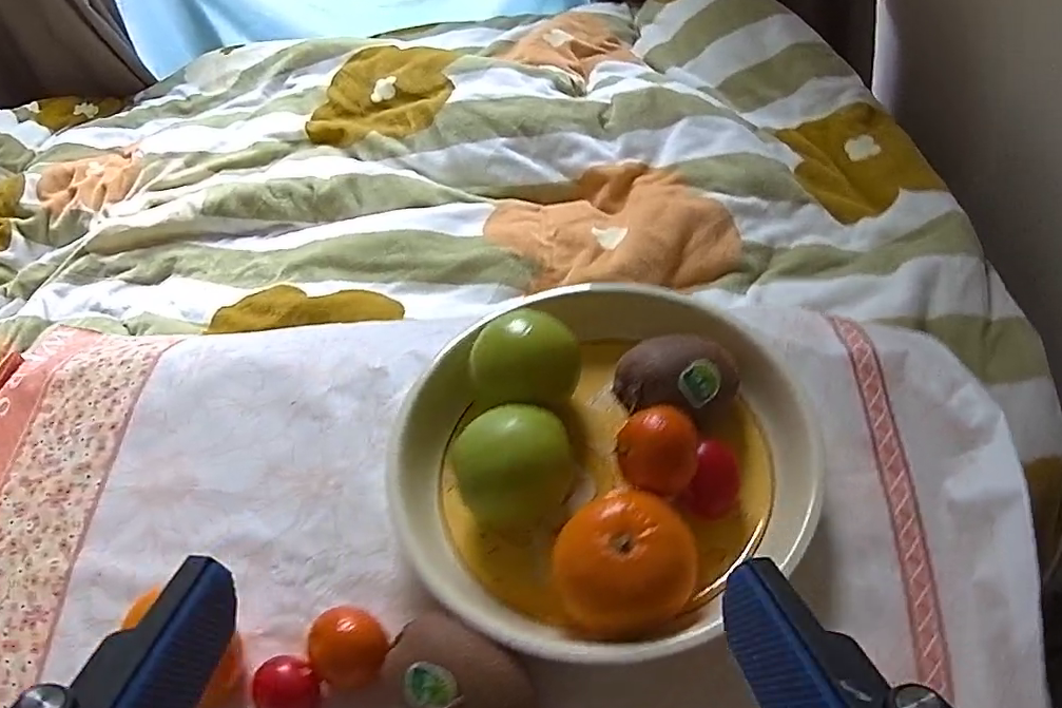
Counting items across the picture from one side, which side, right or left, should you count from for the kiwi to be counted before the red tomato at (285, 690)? right
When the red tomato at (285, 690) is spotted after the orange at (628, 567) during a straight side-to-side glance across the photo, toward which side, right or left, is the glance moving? left
